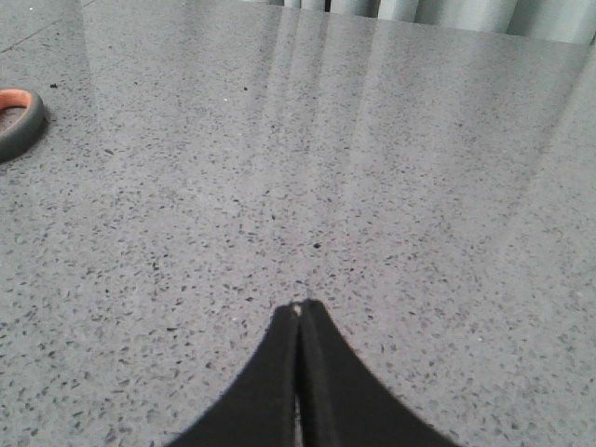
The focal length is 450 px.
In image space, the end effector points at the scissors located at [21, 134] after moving up.
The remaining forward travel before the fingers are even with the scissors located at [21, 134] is 14.2 centimeters.
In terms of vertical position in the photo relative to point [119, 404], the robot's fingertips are further up.
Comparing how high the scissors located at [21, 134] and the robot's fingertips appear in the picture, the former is higher.
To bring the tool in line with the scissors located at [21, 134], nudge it left.
